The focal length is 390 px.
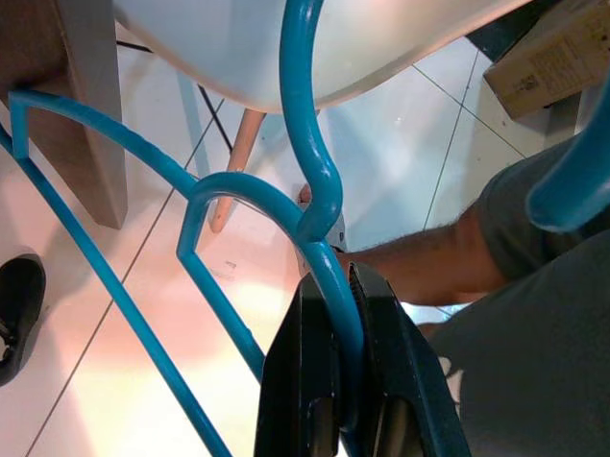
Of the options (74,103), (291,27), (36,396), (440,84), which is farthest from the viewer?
(440,84)

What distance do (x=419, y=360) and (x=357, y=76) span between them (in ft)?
0.850

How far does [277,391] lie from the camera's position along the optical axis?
6.7 centimetres

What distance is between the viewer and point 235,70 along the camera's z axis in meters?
0.352

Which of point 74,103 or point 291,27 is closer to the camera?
point 291,27

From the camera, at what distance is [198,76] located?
352mm

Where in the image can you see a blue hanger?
(311, 180)

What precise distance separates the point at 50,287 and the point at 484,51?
1164 millimetres

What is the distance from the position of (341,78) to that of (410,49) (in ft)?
0.213

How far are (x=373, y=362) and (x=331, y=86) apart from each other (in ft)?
0.900

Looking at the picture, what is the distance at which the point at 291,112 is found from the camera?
0.064m

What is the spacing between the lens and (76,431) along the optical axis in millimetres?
608

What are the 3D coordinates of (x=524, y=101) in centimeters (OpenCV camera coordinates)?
(61.7, -36.0, 109.7)

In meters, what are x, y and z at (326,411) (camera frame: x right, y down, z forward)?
(0.003, 0.030, 0.065)

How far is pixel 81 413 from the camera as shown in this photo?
2.009 feet

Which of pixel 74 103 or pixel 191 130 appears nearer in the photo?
pixel 74 103

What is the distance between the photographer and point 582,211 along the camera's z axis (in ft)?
0.215

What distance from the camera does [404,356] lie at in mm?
71
